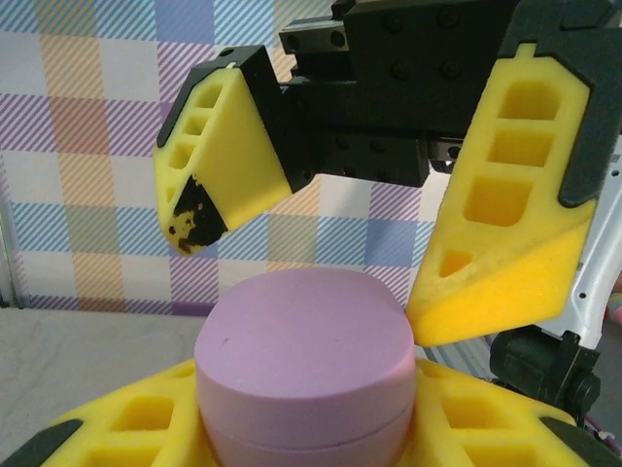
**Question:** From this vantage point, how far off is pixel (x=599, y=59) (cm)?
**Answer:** 7.3 cm

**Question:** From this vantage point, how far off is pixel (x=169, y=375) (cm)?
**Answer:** 7.5 cm

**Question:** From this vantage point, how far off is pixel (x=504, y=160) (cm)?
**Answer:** 8.0 cm

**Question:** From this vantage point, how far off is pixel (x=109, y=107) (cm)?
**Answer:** 60.6 cm

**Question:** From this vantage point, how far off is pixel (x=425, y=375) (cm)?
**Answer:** 7.6 cm

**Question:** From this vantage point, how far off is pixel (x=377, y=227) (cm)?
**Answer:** 67.6 cm

